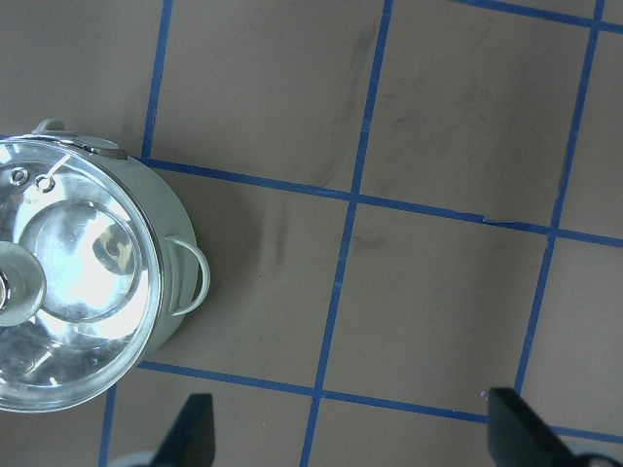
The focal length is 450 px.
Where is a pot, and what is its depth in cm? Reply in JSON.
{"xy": [102, 260], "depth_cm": 48.4}
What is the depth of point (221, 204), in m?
0.520
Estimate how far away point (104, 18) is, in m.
0.499
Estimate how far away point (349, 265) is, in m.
0.527
